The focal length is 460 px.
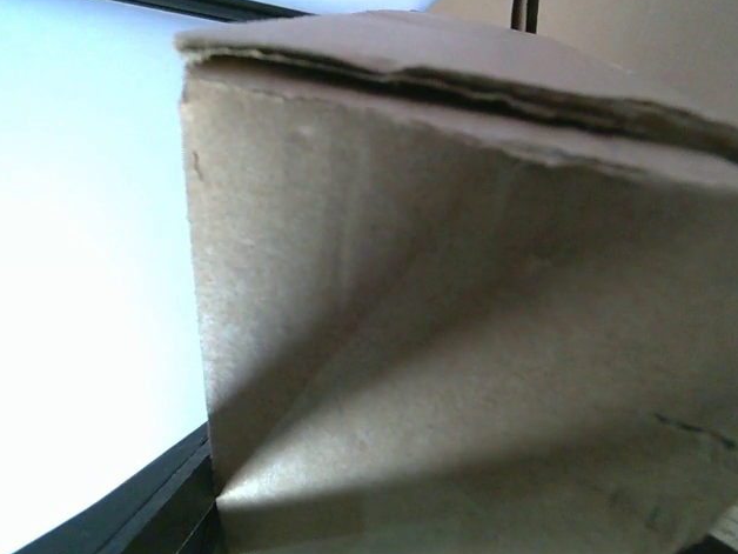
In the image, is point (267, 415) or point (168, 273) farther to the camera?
point (168, 273)

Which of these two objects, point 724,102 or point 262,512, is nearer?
point 262,512

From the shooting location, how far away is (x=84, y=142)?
64.9cm

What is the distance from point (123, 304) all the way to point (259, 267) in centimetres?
72.8

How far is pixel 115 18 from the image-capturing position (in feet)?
2.113

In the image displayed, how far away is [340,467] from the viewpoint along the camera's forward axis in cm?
7.0

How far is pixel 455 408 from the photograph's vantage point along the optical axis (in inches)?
2.49

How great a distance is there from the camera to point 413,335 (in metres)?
0.061

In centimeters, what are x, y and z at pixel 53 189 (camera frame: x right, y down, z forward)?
(-44.8, -12.3, 64.2)

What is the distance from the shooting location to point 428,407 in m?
0.064

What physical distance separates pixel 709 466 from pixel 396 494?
0.139 feet

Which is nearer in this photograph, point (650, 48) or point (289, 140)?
point (289, 140)

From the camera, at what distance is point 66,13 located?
24.56 inches

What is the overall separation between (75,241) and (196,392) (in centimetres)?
29.4

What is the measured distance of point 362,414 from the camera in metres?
0.066

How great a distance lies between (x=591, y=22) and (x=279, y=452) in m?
0.368

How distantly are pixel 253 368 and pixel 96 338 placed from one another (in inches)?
29.03

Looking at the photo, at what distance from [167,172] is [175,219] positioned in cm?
7.2

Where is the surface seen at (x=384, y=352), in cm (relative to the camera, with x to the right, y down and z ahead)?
(0.2, 1.0, 6.2)

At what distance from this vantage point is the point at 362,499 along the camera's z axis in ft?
0.238

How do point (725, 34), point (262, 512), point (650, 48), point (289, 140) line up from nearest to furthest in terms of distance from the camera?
point (289, 140), point (262, 512), point (725, 34), point (650, 48)

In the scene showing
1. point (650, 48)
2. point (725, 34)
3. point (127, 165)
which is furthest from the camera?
point (127, 165)

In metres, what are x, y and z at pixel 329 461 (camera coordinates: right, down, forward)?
(-0.006, 0.028, 0.070)
